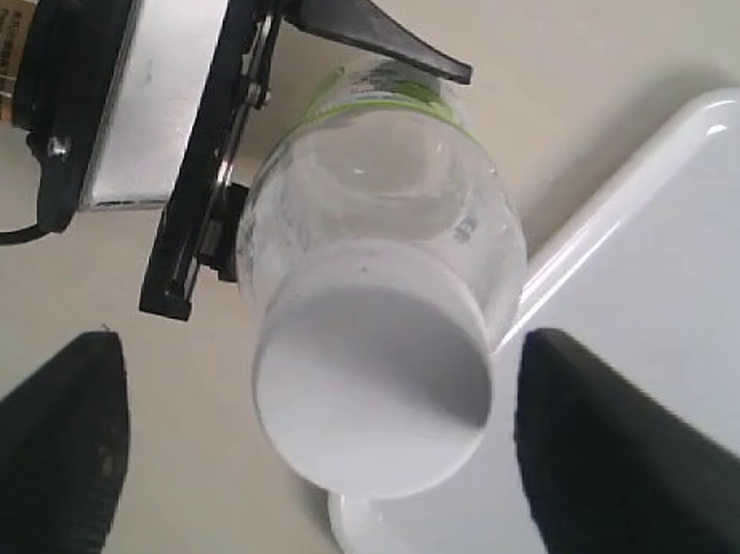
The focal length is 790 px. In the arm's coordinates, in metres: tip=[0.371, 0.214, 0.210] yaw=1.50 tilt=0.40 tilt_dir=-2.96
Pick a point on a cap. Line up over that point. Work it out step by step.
Cap: at (369, 377)
Where the gripper would land: (328, 386)
Gap right in the image ≈ 0.007 m
Gap up in the image ≈ 0.001 m
Image right, in the arm's axes = (cos(yaw), sin(yaw)) = (cos(1.50), sin(1.50)) = (0.071, 0.997)
Image up, in the arm's axes = (-sin(yaw), cos(yaw)) = (-0.997, 0.071)
Move = gap right × image right + gap up × image up = 0.007 × (0.071, 0.997) + 0.001 × (-0.997, 0.071) = (-0.001, 0.007) m
Goal = tip + move = (0.371, 0.214) + (-0.001, 0.007) = (0.370, 0.221) m
Length of the move = √((-0.001)² + 0.007²) = 0.007 m
Lined up before the move (within 0.02 m)? 0.007 < 0.02, so yes
